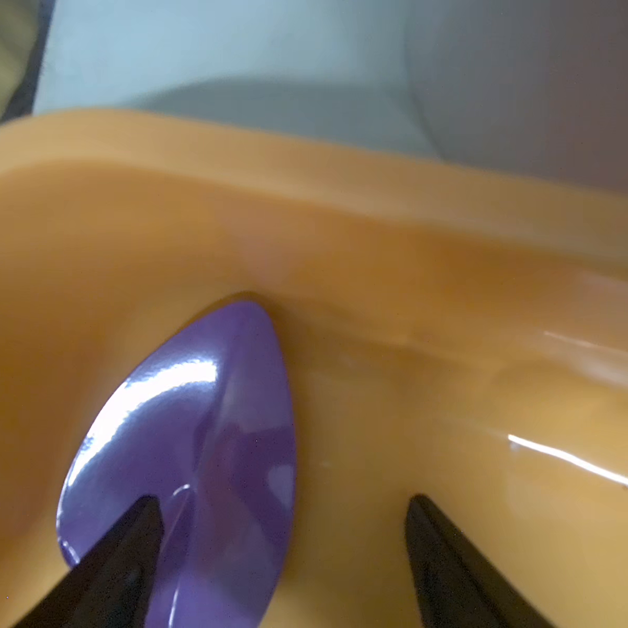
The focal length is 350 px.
**Question:** Would the gripper have to move left or right to meet the pointed purple trowel seen at (192, 433)?
**Answer:** left

**Question:** How much more forward travel do the fingers need to be level with the pointed purple trowel seen at (192, 433), in centimeters? Digits only.
**Answer:** 1.0

**Question:** Up or down relative to the camera picture to get the arm pointing at the pointed purple trowel seen at (192, 433)?
**Answer:** up

